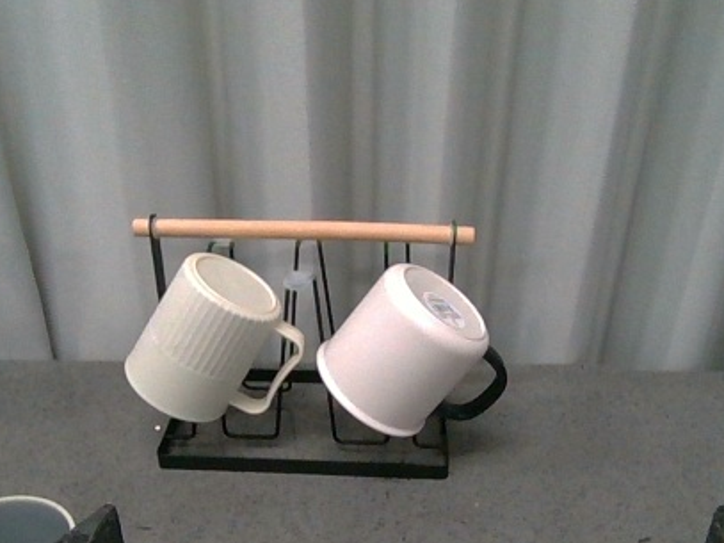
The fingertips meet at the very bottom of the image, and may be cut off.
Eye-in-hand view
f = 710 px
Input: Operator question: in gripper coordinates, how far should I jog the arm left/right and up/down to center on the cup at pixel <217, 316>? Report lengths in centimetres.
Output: 9.0 cm left, then 13.3 cm down.
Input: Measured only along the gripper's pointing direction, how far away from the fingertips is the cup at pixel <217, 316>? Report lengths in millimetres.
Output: 338 mm.
